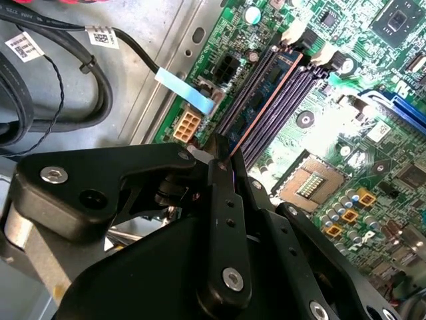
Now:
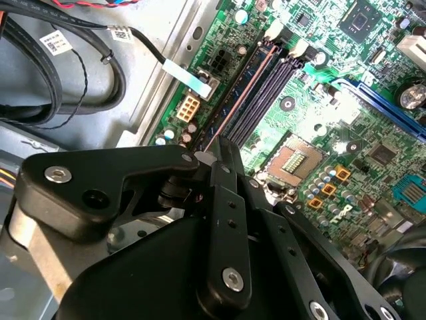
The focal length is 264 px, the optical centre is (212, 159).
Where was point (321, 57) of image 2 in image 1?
[348, 64]
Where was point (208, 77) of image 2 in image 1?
[210, 88]
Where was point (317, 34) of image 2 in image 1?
[344, 36]
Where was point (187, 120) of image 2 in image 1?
[185, 140]
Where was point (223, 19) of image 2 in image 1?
[229, 18]
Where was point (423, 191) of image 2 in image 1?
out of view
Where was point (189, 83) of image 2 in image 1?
[187, 97]
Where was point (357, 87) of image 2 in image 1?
[391, 100]
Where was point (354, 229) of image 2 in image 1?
[375, 257]
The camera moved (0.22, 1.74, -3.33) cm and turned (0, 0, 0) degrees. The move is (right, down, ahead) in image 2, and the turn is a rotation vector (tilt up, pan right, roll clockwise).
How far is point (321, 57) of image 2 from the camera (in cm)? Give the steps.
Same point in image 1: (348, 64)
Lens distortion: small
Without the rotation = (348, 64) rotated by (0, 0, 0) degrees = (348, 64)
Parallax in x = 348 - 321 = 27 px
Pixels from centre = 348 - 212 = 136 px
Depth = (focal length * move right - pixels from centre * move ahead) / parallax = (264 * 0.22 - 136 * (-3.33)) / 27 = (58.08 - (-452.88)) / 27 = 510.96 / 27 = 18.9 cm
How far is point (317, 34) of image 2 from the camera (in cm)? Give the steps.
Same point in image 1: (344, 36)
Lens distortion: small
Without the rotation = (344, 36) rotated by (0, 0, 0) degrees = (344, 36)
Parallax in x = 344 - 317 = 27 px
Pixels from centre = 344 - 212 = 132 px
Depth = (focal length * move right - pixels from centre * move ahead) / parallax = (264 * 0.22 - 132 * (-3.33)) / 27 = (58.08 - (-439.56)) / 27 = 497.64 / 27 = 18.4 cm
